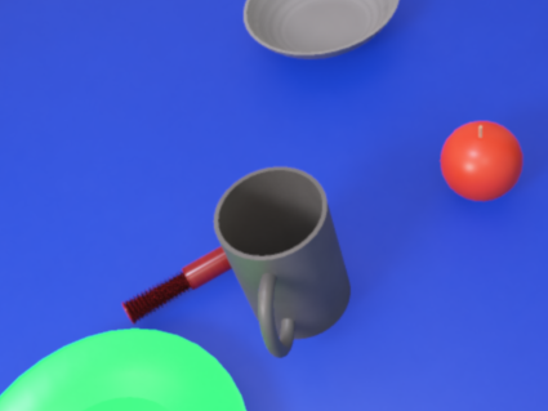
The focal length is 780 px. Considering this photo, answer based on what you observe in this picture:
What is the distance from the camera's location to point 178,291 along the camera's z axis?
1.957ft

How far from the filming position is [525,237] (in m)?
0.57

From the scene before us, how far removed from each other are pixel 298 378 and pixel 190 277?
0.370 feet

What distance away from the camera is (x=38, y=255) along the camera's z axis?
26.43 inches

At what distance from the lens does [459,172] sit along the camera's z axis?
57.2 cm

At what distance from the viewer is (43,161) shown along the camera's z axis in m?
0.74

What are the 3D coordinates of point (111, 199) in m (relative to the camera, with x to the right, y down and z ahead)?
(-0.141, -0.006, 0.693)

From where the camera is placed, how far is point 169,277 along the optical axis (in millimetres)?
627

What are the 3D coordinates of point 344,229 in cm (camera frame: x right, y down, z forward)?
(5.6, 1.9, 61.6)

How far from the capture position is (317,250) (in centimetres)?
50.0

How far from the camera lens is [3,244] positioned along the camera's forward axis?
0.69 m

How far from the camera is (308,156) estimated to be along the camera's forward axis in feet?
2.21

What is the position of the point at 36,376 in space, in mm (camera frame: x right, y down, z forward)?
(-169, 122, 574)
